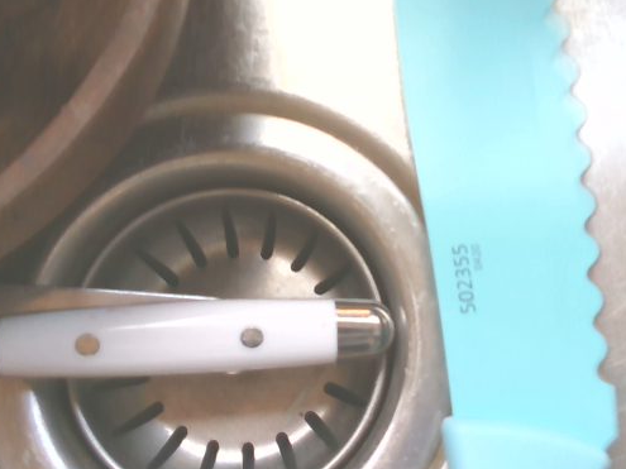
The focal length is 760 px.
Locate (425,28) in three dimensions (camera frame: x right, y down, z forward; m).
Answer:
(0.030, -0.054, 0.201)

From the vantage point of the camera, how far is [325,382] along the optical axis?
19.5 cm

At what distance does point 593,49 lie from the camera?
0.202 m

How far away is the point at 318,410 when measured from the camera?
0.195 metres

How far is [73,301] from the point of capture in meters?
0.180

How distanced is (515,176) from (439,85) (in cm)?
3.1

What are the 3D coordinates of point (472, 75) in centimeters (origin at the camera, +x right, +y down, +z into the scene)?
(4.2, -4.2, 19.9)

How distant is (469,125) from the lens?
197 mm

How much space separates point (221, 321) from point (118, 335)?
2.3 cm

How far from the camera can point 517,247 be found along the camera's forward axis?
19.1 cm

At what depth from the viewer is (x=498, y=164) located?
19.5cm

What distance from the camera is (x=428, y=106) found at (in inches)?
7.80

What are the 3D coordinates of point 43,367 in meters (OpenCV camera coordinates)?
(-0.059, 0.029, 0.174)

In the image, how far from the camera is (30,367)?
17.5 centimetres
